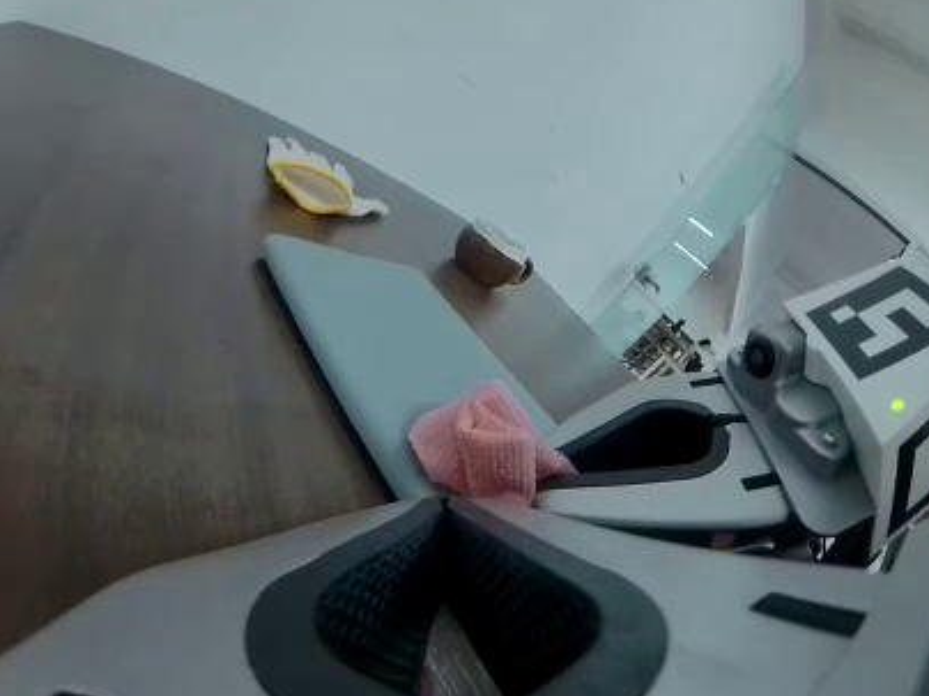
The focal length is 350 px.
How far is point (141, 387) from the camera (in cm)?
10.2
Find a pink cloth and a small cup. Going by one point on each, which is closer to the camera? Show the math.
Pink cloth: at (481, 444), depth ≈ 12.5 cm
Small cup: at (493, 256), depth ≈ 46.2 cm
Compare the depths: 12.5 < 46.2
Closer to the camera: pink cloth
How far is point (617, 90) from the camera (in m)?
0.802
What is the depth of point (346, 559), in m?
0.068
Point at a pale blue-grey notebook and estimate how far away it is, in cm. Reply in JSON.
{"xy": [385, 334], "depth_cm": 20.4}
